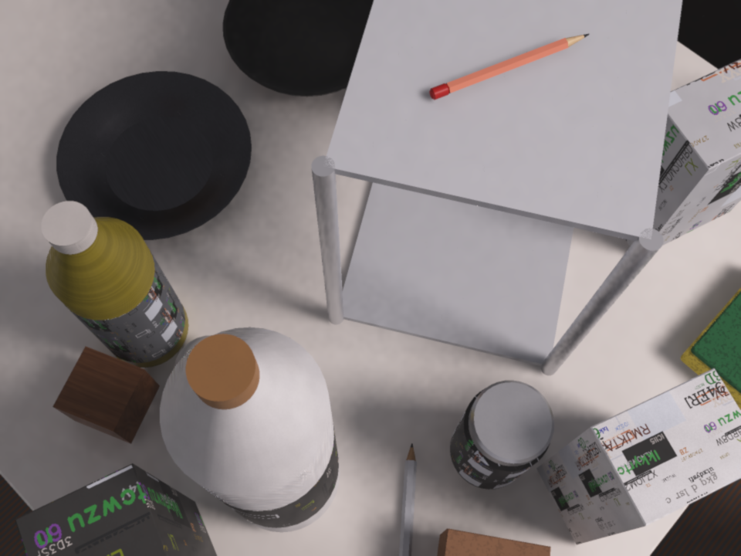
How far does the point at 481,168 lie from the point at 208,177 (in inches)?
13.76

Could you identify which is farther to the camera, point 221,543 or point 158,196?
point 158,196

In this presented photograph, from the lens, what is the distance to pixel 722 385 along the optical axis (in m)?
0.501

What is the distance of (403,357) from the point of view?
67.6 centimetres

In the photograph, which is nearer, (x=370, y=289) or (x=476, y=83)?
(x=476, y=83)

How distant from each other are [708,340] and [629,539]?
0.169m

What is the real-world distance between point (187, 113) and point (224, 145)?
5.1 centimetres

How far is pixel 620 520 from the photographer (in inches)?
19.99

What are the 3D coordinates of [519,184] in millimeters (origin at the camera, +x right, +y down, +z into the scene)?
(81, -51, 447)

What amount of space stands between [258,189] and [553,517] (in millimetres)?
373

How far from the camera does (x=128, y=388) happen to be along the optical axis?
2.008 feet

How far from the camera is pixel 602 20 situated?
1.604 feet

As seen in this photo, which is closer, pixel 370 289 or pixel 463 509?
pixel 463 509

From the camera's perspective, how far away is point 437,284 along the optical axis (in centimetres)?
69.3

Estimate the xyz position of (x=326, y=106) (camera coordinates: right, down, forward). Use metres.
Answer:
(-0.042, -0.160, 0.765)

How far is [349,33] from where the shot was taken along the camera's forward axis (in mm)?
791

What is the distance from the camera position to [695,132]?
0.576 meters
